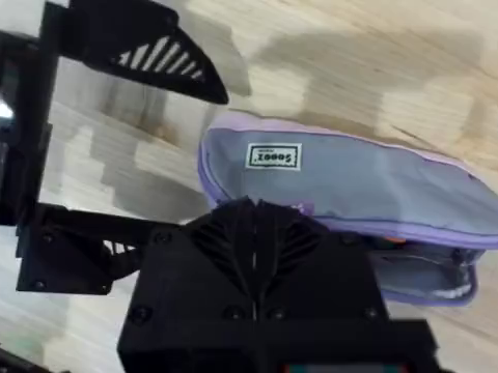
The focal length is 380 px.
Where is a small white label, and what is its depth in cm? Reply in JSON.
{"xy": [270, 155], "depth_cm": 27.3}
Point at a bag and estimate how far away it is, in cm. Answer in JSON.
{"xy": [396, 193], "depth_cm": 23.9}
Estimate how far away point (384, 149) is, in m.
0.27
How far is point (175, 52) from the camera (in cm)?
21.6
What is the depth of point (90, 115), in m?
0.34
